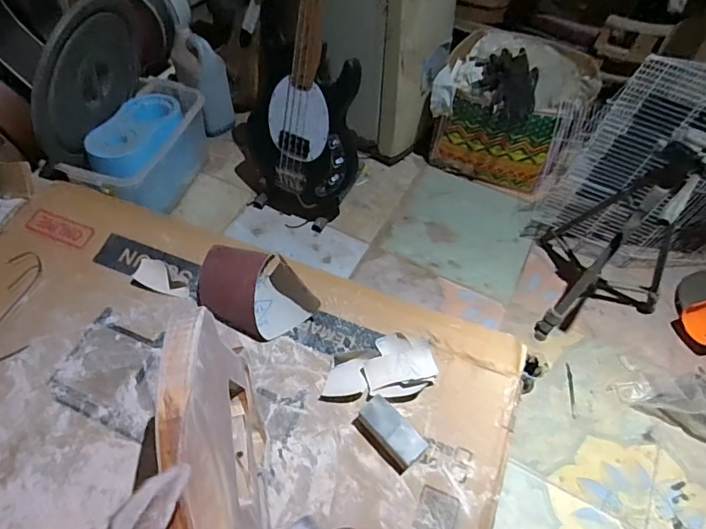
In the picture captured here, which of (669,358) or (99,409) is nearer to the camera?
(99,409)

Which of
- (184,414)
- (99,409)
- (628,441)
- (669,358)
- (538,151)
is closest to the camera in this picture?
(184,414)

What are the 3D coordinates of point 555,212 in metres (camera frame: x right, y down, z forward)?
(0.542, -0.141, 1.341)

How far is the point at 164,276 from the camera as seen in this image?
2.521 feet

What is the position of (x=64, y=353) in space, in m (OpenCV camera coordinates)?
(-0.440, 0.136, 0.706)

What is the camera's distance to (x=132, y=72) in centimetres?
135.4

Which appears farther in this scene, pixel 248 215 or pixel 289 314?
pixel 248 215

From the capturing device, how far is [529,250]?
1.41 metres

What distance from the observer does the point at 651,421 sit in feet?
3.75

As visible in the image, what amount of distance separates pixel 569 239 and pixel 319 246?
673 mm

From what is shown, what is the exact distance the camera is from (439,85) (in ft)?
4.43

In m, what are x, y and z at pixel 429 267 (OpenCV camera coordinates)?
(0.211, 0.007, 1.370)

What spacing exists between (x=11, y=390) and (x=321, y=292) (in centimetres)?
47.8

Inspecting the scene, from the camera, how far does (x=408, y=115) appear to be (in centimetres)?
142.3

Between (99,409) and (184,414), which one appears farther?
(99,409)

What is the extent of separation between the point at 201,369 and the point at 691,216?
53.26 inches

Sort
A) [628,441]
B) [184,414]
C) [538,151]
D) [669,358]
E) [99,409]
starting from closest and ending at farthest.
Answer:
[184,414]
[99,409]
[628,441]
[669,358]
[538,151]

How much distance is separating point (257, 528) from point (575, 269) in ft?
3.71

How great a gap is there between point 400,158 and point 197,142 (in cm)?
62.8

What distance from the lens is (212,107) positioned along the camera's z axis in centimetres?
149.9

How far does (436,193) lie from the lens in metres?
1.46

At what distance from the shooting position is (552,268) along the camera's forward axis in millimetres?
1389

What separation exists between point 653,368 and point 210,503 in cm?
118.4
